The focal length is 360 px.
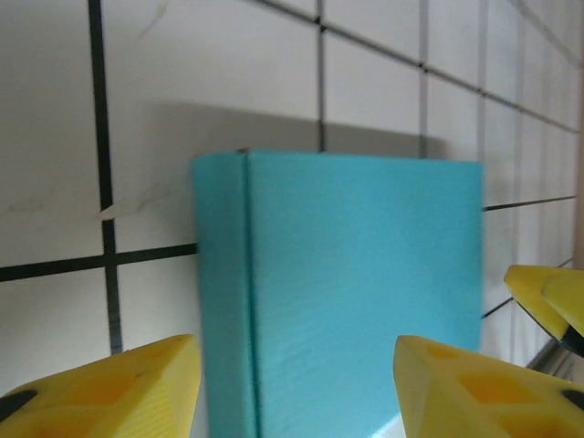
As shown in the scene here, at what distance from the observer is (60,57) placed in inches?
4.06

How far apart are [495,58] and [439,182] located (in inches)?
7.92

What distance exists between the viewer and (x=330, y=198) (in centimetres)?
14.1

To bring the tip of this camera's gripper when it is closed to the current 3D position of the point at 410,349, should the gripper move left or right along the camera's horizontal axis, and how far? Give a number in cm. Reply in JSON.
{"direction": "right", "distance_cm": 2.6}

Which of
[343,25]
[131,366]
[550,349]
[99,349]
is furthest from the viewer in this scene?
[550,349]

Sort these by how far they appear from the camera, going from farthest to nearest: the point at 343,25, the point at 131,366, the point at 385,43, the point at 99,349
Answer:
the point at 385,43 → the point at 343,25 → the point at 99,349 → the point at 131,366

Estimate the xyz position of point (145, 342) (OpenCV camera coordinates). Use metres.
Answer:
(-0.050, 0.042, 0.124)

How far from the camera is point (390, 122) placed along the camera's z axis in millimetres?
215

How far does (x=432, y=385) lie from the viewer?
0.07m

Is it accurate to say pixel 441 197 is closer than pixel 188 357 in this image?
No

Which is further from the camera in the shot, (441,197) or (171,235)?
(441,197)

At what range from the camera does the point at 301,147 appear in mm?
168

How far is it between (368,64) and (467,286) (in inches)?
5.95

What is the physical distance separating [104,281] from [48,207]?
0.03 meters

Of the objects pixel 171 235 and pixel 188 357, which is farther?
pixel 171 235

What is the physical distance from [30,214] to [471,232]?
0.754 ft

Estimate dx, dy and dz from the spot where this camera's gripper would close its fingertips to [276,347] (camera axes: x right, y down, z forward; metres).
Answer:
(-0.006, 0.010, 0.032)

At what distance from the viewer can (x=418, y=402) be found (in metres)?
0.08

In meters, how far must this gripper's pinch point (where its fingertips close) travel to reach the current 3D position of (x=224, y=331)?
0.04

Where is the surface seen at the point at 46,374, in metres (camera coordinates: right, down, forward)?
(-0.071, 0.045, 0.105)

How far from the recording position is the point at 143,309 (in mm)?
123

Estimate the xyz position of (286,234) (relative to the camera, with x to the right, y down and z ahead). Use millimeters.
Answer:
(-1, 5, 126)

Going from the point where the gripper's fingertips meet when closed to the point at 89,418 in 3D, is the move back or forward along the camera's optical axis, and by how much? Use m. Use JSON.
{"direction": "back", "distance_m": 0.036}

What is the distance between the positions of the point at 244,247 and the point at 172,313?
39 millimetres

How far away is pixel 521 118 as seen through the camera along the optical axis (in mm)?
377

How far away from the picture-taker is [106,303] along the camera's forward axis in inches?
4.52

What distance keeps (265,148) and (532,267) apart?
0.807 ft
